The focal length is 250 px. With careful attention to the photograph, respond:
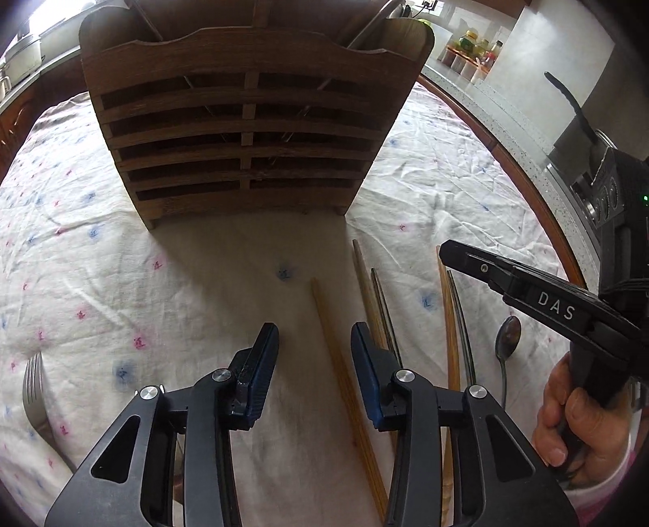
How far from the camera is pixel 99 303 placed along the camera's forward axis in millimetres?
106

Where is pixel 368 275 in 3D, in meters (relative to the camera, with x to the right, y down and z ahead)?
(0.036, 0.006, 0.156)

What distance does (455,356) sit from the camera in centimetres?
14.2

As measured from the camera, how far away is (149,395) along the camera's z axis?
0.202 feet

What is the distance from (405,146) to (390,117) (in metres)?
0.169

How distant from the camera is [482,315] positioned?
16.3 centimetres

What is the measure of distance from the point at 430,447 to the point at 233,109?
0.138m

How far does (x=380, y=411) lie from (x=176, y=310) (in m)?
0.109

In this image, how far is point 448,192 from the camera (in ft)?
0.738

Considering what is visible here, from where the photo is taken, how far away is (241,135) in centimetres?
10.1

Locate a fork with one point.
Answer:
[35, 393]

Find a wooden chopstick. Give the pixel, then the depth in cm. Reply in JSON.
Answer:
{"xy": [345, 381], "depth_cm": 12.2}

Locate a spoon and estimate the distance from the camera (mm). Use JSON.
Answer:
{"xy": [507, 337], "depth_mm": 143}

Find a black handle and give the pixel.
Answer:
(583,122)

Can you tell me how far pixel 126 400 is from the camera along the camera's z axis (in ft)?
0.289

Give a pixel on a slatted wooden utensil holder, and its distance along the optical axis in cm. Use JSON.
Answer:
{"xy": [252, 122], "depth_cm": 9.6}

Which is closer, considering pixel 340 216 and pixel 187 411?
pixel 187 411

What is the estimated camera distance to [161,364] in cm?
10.4

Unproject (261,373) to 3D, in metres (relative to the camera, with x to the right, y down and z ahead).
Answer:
(-0.018, 0.039, 0.084)

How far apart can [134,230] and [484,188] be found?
37.0 cm

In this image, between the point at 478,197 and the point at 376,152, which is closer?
the point at 376,152

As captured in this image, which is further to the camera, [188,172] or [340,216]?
[340,216]
